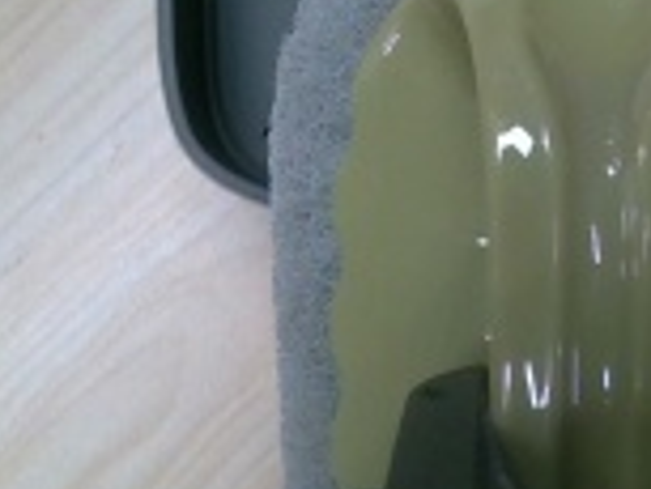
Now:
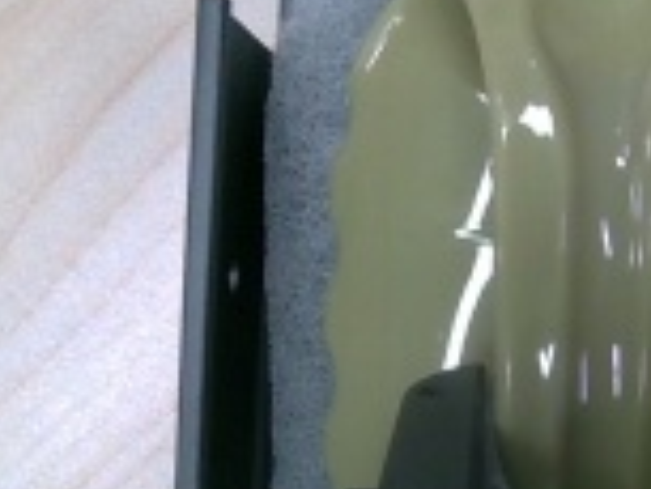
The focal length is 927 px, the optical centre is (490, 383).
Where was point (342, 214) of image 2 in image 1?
moved
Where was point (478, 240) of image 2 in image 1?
moved
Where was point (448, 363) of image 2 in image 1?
moved
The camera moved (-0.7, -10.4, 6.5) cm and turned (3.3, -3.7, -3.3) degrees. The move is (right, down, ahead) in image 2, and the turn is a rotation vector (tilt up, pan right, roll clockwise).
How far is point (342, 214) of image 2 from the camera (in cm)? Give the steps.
Match in image 1: it moved, so can't triangulate
Estimated depth ≈ 10.2 cm
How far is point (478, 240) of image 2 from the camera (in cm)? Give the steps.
Match in image 1: it moved, so can't triangulate
Estimated depth ≈ 9.5 cm
